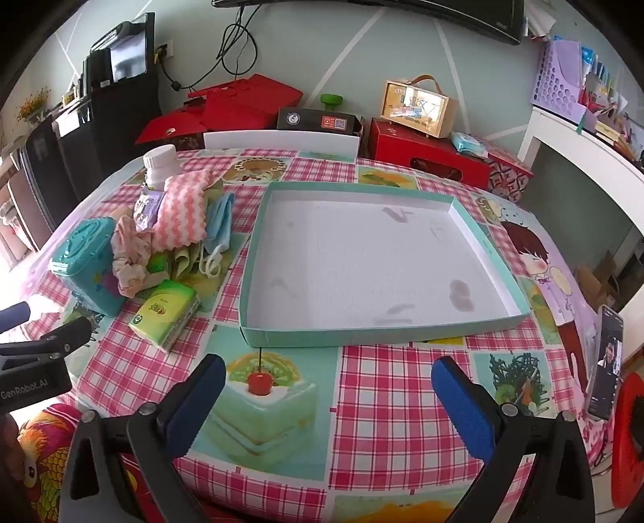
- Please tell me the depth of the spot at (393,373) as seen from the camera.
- 190 millimeters
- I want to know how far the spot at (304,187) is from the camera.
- 330 millimeters
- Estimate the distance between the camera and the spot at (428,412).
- 167 millimeters
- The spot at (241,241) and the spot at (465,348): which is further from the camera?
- The spot at (241,241)
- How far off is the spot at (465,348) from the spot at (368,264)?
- 136 millimeters
